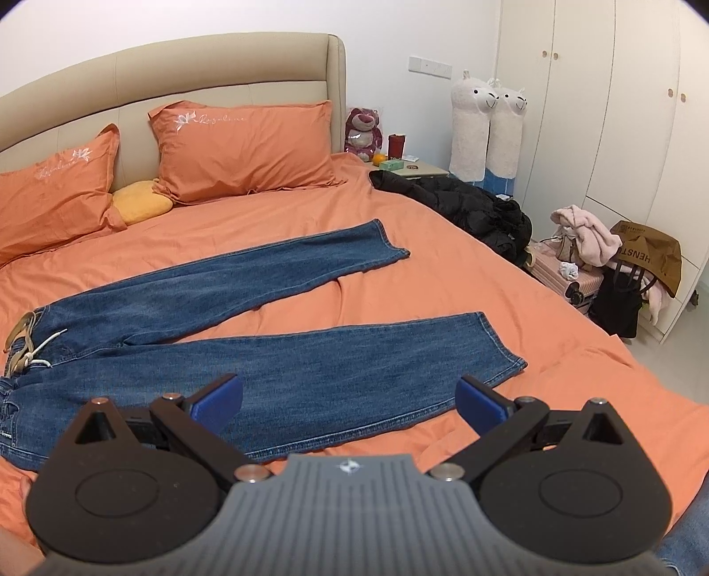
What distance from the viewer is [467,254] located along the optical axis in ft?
2.686

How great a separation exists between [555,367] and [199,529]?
0.562 metres

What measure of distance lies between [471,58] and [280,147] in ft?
5.053

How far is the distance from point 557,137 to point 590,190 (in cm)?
38.9

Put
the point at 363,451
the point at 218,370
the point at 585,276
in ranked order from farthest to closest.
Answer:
1. the point at 585,276
2. the point at 218,370
3. the point at 363,451

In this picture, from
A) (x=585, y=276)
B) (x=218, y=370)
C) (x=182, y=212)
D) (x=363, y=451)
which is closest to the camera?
(x=363, y=451)

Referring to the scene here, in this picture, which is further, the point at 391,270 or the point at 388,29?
the point at 388,29

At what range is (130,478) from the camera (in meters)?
0.047

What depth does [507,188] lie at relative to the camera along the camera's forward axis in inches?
68.94

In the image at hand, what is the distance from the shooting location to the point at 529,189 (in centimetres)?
188.0

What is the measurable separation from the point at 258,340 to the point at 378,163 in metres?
1.255

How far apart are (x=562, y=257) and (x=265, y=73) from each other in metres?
1.567

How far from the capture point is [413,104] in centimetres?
163.3

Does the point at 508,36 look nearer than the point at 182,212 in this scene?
No

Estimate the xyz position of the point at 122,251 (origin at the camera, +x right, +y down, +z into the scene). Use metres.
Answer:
(-0.623, -0.133, 0.749)

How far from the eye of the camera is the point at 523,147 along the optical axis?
1805mm

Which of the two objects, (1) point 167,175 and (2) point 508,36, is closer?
(1) point 167,175

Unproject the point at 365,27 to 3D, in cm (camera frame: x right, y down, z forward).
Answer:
(7.4, -138.6, 128.0)

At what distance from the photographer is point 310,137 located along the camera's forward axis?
1135mm

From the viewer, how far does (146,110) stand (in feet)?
3.094

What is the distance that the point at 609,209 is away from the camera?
4.620 feet

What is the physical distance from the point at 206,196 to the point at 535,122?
6.354 ft

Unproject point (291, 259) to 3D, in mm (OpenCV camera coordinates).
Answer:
(-130, -88, 721)
